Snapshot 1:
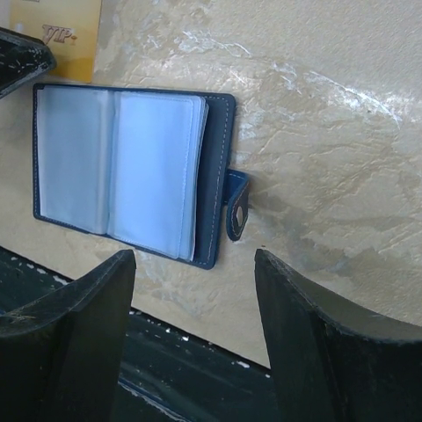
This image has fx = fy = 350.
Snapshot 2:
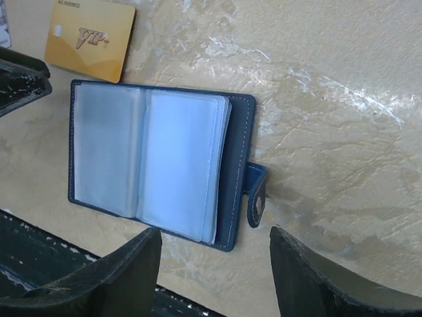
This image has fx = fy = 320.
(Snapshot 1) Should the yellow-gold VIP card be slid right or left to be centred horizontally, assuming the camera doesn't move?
right
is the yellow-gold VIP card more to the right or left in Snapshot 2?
left
